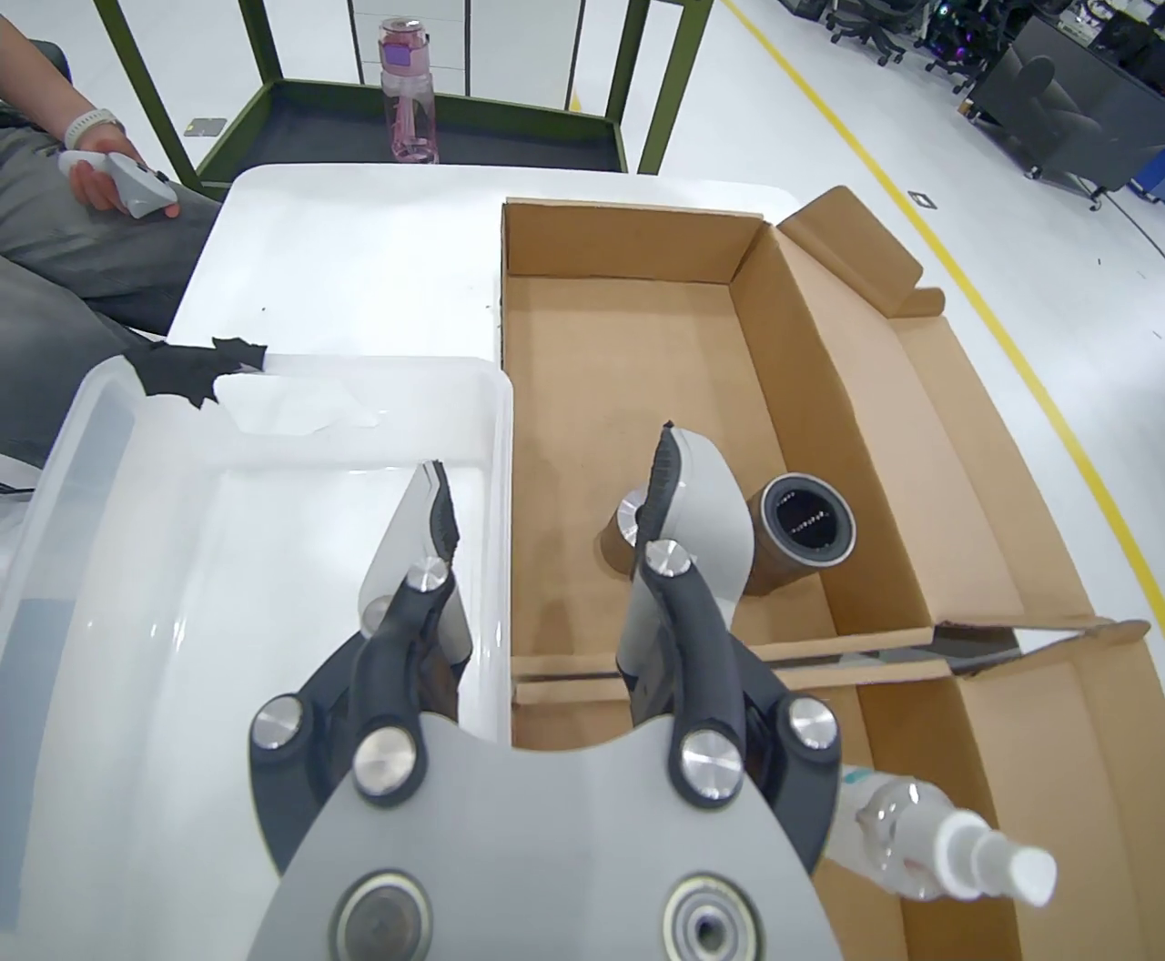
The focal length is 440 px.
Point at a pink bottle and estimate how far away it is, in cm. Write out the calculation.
Pixel: (408, 92)
Opposite edges: (383, 92), (433, 88)
Apparent size = sqrt((433 - 383)^2 + (92 - 88)^2) = 50 px
True size: about 7.4 cm
Distance = focal length * true size / apparent size = 440 * 7.4 / 50 = 65.1 cm
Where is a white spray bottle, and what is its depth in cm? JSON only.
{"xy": [910, 841], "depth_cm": 13.2}
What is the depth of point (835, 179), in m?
1.767
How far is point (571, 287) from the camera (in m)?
0.376
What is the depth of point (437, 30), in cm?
139.2
